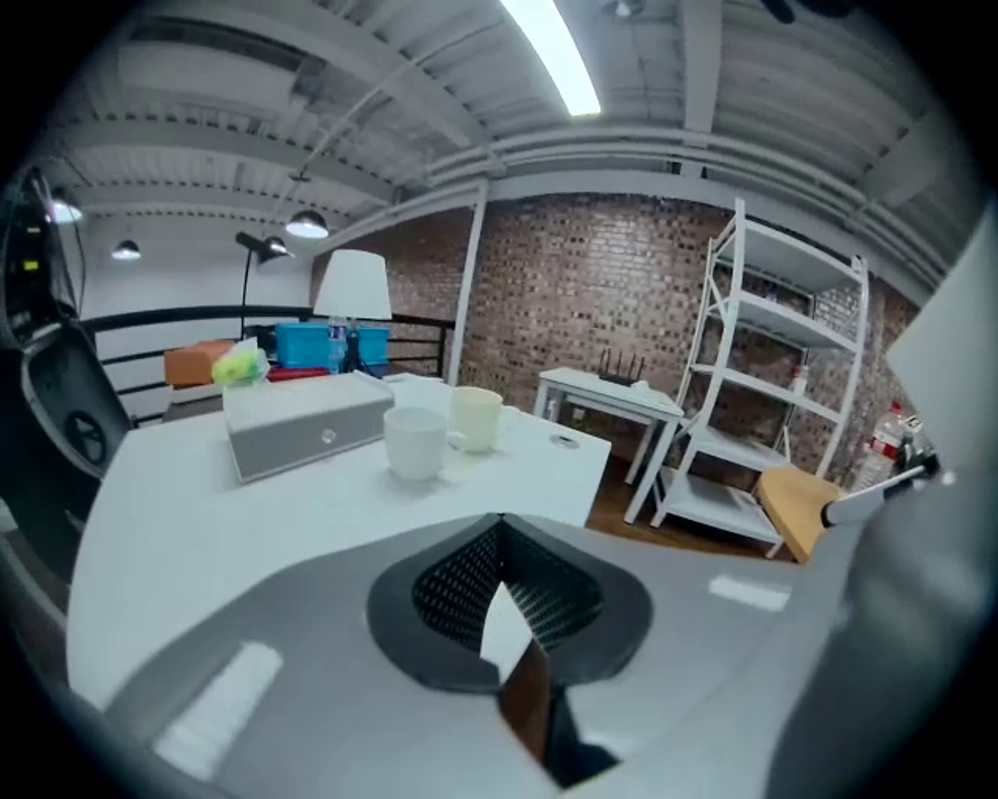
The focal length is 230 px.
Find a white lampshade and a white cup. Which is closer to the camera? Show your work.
White lampshade: pixel (354, 284), depth ≈ 50.3 cm
White cup: pixel (476, 412), depth ≈ 35.5 cm
Comparison: 35.5 < 50.3
Closer: white cup
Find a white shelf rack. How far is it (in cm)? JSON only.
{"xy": [688, 492], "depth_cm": 131.3}
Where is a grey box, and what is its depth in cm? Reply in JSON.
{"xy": [292, 423], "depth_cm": 23.4}
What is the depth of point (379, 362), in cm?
90.1
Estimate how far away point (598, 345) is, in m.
1.884
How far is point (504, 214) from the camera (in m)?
2.093
